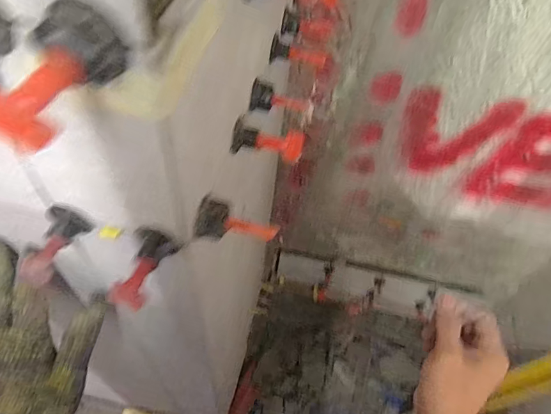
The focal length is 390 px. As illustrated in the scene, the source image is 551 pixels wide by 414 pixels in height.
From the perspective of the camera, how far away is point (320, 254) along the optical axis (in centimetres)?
115.9

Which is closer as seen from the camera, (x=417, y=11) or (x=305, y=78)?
(x=417, y=11)

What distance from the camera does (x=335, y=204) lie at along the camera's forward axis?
3.219 ft

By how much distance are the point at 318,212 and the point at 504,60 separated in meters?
0.54

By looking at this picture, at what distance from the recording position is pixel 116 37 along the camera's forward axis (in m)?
0.15

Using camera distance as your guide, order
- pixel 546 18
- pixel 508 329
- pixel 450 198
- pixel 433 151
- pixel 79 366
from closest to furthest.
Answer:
pixel 79 366 → pixel 546 18 → pixel 433 151 → pixel 450 198 → pixel 508 329

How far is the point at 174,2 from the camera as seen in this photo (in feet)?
0.57

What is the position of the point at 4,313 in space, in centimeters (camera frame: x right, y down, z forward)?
(-23.4, 9.2, 33.0)

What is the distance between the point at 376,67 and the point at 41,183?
562mm

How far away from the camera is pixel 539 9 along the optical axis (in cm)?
54.2

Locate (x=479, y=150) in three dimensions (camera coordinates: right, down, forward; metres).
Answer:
(0.395, -0.110, 0.755)

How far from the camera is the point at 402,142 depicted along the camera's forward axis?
77.8 centimetres

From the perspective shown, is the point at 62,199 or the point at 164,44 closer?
the point at 164,44

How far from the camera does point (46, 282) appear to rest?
1.098 ft

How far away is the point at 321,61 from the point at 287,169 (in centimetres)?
27.7

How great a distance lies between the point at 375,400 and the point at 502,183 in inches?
39.00

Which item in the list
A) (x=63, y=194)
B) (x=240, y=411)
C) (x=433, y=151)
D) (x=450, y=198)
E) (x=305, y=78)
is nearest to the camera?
(x=63, y=194)

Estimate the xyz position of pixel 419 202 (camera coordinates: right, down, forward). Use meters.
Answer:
(0.335, -0.011, 0.909)

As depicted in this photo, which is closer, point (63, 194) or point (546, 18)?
point (63, 194)

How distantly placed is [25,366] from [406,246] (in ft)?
3.05

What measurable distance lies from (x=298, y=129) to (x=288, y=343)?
39.88 inches

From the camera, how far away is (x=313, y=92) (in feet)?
2.32

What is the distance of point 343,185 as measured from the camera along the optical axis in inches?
36.20
